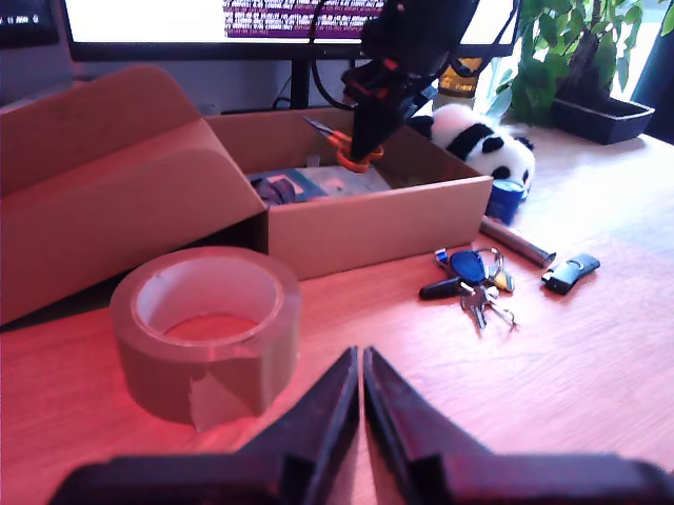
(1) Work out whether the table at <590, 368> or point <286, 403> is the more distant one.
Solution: the table at <590, 368>
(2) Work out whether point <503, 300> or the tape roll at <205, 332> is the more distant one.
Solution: point <503, 300>
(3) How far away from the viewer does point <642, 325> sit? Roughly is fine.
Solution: 37cm
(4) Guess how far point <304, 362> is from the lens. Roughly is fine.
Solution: 31cm
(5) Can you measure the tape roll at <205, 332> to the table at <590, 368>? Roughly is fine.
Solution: 26cm
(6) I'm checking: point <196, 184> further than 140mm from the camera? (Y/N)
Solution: Y
